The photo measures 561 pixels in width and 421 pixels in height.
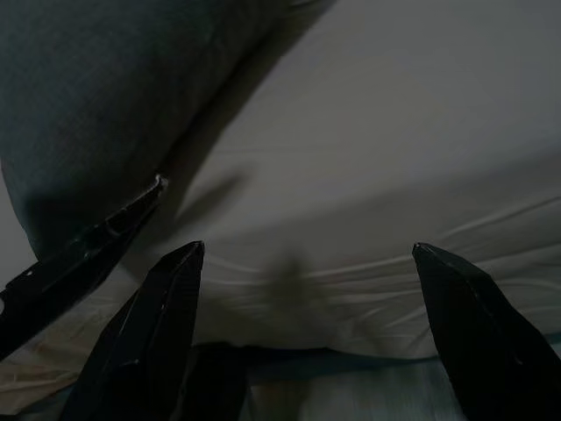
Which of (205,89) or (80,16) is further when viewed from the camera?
(205,89)

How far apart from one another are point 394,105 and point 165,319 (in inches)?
6.09

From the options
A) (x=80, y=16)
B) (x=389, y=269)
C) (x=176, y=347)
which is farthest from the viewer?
(x=389, y=269)

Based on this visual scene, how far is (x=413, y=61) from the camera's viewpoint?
189mm

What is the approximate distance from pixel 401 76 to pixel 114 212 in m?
0.16

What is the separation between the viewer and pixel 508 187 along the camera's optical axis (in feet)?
0.53

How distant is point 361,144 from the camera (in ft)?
0.60

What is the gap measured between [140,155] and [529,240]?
0.21 m

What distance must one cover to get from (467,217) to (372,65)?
98 millimetres

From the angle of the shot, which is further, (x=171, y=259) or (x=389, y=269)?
(x=389, y=269)

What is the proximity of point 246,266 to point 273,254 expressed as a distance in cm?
1.8

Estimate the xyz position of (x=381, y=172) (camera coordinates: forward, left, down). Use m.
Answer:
(0.174, -0.050, -0.016)

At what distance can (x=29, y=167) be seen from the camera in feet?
0.54

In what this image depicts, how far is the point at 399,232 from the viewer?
0.18 m

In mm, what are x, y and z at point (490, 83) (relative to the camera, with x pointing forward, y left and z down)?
(162, -96, -56)

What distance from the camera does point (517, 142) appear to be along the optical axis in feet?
0.50

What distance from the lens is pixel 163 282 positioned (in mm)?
82

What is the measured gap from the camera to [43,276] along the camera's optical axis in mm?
127

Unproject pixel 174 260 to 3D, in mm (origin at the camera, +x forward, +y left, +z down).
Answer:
(93, 27, 14)

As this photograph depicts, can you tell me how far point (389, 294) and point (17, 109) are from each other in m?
0.22

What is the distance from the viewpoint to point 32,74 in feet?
0.52

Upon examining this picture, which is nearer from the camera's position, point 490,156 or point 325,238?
point 490,156

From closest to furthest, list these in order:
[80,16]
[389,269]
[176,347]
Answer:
[176,347], [80,16], [389,269]
